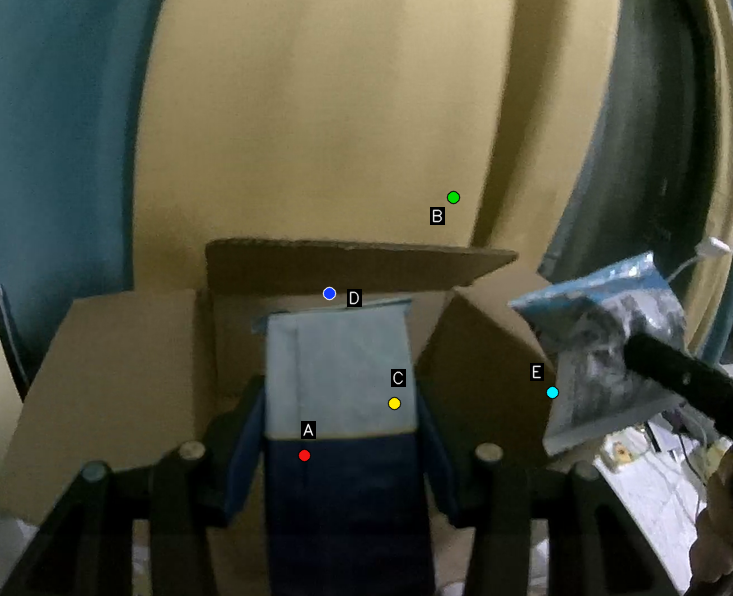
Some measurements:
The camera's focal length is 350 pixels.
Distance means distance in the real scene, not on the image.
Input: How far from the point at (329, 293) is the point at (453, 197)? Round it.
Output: 15 cm.
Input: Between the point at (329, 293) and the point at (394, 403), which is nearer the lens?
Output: The point at (394, 403).
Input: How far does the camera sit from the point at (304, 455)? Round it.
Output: 9 cm.
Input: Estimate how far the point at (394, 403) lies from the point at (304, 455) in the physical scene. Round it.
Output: 3 cm.
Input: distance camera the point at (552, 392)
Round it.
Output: 26 cm.
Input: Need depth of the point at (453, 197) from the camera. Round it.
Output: 32 cm.
